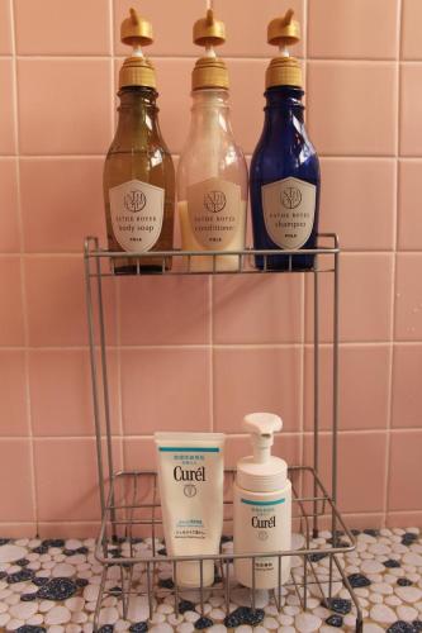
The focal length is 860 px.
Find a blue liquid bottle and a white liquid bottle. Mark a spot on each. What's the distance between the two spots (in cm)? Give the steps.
Blue liquid bottle: pixel (285, 162), depth ≈ 80.9 cm
White liquid bottle: pixel (211, 163), depth ≈ 82.4 cm
Gap across the image ≈ 7.0 cm
Depth gap = 82.4 - 80.9 = 1.5 cm
Straight-line distance = √(gap across the image² + depth gap²) = √(7.0² + 1.5²) = 7.2 cm
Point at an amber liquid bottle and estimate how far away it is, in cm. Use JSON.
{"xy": [138, 166], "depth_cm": 82.2}
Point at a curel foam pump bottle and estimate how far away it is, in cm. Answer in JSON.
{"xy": [262, 508], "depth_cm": 82.0}
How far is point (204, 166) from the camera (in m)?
0.825
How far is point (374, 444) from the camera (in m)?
0.976
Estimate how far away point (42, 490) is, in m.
0.963
